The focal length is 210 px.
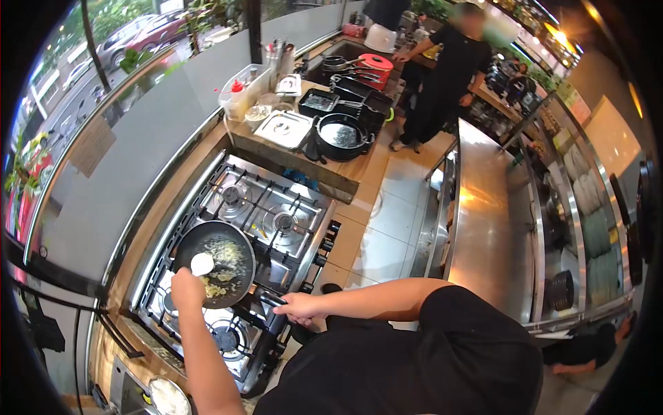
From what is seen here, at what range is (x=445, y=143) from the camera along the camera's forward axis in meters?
2.20

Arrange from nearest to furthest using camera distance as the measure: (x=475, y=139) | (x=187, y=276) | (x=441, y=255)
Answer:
(x=187, y=276), (x=441, y=255), (x=475, y=139)

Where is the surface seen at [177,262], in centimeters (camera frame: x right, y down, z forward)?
(-49.4, 16.9, 54.8)

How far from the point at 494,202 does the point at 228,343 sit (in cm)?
149.0

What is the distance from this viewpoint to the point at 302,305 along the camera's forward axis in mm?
482

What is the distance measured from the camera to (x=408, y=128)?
7.226 feet

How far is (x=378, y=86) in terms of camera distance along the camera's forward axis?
1.34 metres

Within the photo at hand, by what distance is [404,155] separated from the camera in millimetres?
1997

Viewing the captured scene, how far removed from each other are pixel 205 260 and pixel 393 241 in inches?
54.81

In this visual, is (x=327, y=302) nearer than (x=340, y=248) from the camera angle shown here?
Yes

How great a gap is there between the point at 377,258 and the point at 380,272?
0.11 metres

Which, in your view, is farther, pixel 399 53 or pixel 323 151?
pixel 399 53

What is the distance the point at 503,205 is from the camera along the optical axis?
1.02 metres

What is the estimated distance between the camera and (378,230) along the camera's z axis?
166.9 cm

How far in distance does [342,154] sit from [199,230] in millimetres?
582

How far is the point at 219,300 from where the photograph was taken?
54.9cm

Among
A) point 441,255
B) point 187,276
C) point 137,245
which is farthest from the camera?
point 441,255

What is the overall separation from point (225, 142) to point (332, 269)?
1.08 meters

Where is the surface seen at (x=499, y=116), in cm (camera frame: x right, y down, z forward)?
(228.8, -126.5, 195.8)

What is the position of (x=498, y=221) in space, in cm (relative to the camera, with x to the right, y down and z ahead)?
(103.3, 6.5, 100.0)

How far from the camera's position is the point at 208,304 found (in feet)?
1.77

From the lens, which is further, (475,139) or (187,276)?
(475,139)

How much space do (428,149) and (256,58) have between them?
6.294 ft
